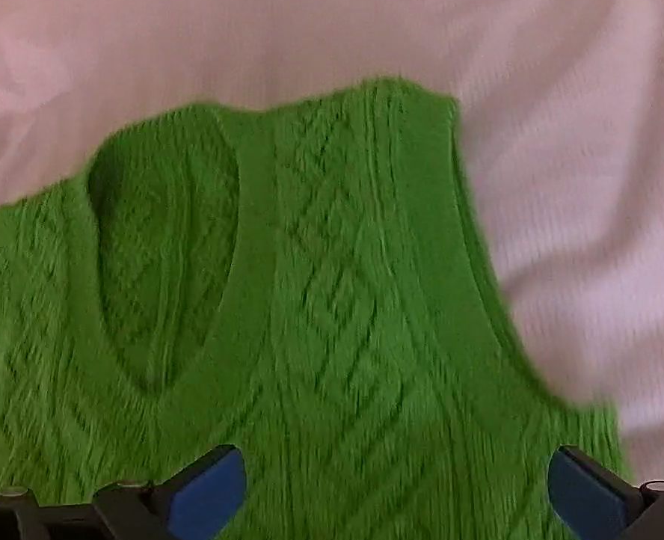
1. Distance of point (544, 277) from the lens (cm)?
About 22 cm
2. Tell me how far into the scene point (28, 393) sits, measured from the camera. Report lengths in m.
About 0.27 m
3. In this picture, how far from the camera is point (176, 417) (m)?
About 0.24 m
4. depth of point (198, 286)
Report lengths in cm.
About 26 cm
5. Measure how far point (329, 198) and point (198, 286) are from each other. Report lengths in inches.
About 3 in
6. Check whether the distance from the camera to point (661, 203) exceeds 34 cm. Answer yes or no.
No
